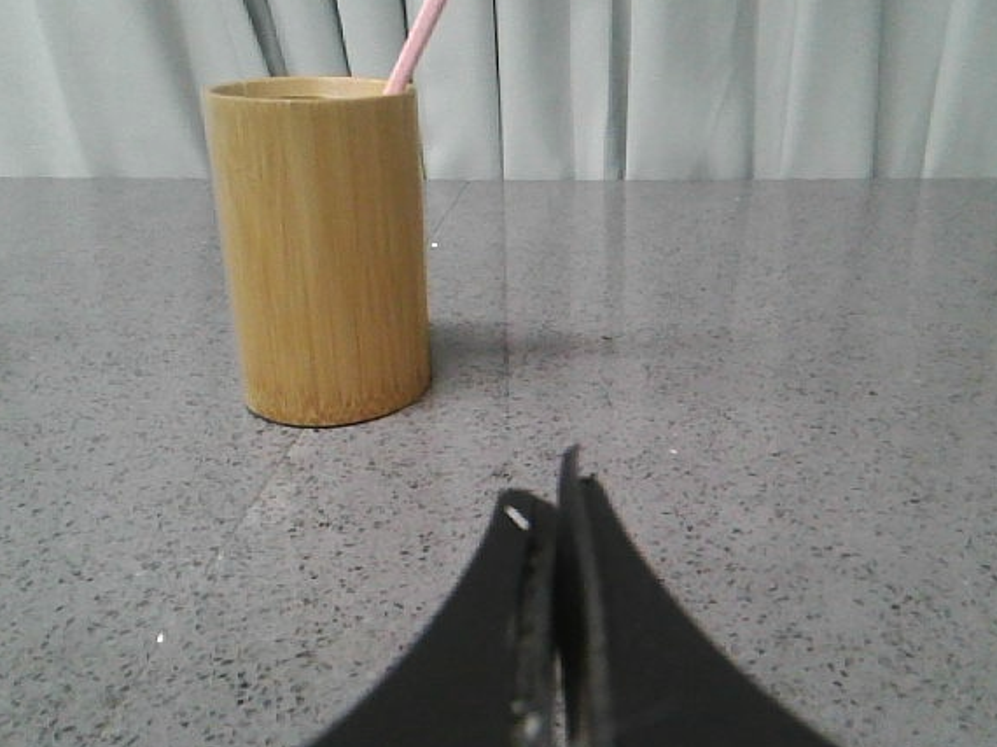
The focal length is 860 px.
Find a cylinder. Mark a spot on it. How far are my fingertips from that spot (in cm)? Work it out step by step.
Where the fingertips would meet: pixel (558, 552), depth ≈ 11.7 cm
Cylinder: pixel (322, 249), depth ≈ 32.3 cm
Ahead = object depth − fingertip depth = 32.3 − 11.7 = 20.6 cm
Right of the fingertips ≈ -8.3 cm
Down from the fingertips ≈ -5.7 cm
Total distance = √(ahead² + right² + down²) = √(20.6² + (-8.3)² + (-5.7)²) = 22.9 cm
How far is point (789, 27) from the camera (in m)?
0.703
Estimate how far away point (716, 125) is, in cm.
74.6
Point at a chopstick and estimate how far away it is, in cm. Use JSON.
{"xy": [436, 2], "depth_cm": 32.3}
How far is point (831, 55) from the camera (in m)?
0.705
